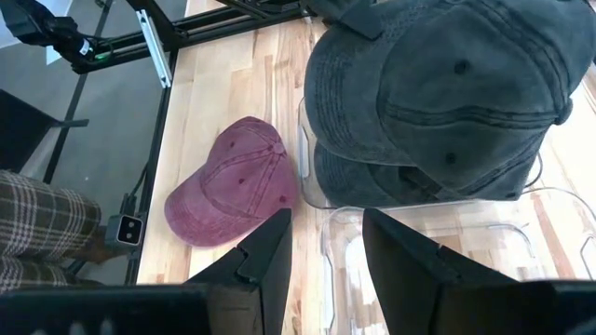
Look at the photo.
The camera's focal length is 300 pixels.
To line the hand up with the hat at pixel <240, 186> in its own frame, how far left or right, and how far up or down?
You'd move 9.8 centimeters left and 11.4 centimeters down.

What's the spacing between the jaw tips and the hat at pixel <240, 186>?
It's 32.3 centimeters.

